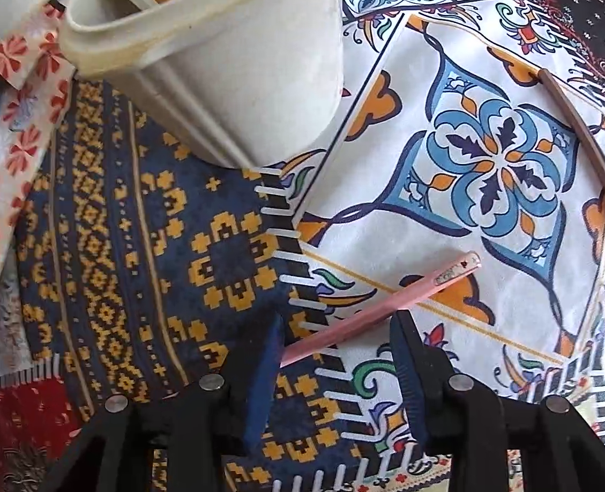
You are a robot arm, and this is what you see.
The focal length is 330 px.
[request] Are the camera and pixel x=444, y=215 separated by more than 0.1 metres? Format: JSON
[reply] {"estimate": true}
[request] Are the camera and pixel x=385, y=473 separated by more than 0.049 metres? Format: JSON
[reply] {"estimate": true}
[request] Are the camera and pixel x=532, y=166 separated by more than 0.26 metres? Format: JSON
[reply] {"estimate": false}
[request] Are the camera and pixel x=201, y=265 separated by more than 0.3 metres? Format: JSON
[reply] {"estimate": false}
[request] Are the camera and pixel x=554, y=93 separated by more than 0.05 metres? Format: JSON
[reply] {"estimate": true}
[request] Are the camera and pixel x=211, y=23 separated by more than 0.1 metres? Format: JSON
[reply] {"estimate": false}
